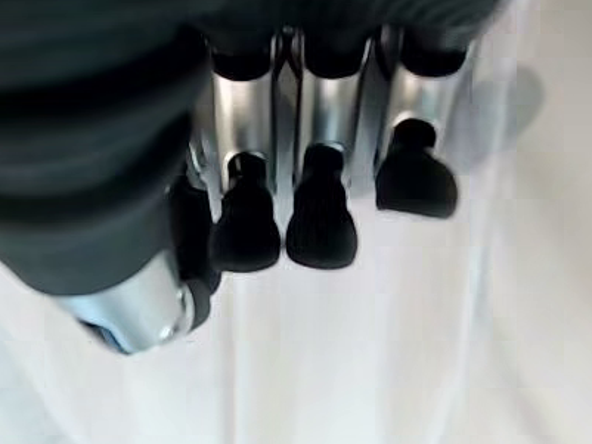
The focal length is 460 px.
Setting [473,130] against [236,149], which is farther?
[473,130]

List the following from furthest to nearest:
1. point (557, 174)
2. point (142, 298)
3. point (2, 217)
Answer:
point (557, 174), point (142, 298), point (2, 217)

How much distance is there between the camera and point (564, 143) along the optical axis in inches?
6.12

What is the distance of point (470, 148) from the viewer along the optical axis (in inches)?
6.47

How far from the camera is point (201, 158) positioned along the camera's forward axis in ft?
0.357

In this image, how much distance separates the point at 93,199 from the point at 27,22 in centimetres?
2.5

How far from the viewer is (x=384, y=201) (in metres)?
0.103

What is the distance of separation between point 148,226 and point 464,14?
65 millimetres

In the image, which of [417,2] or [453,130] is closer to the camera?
[417,2]

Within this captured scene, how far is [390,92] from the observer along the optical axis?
0.345 feet

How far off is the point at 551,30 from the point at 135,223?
13.3 centimetres

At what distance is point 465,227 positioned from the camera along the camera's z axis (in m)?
0.171

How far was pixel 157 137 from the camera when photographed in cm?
6.7

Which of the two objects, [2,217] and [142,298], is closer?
[2,217]

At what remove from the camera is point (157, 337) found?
0.096 metres

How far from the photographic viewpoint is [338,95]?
0.100 meters

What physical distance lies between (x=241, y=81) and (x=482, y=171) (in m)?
0.102

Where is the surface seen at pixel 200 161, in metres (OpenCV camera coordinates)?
(-0.023, -0.014, 0.109)

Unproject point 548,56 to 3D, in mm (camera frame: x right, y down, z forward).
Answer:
(74, -49, 148)

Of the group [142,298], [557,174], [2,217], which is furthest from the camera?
[557,174]

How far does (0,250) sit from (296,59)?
0.069 m

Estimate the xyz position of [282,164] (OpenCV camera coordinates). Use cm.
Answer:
(-0.4, -1.4, 11.8)
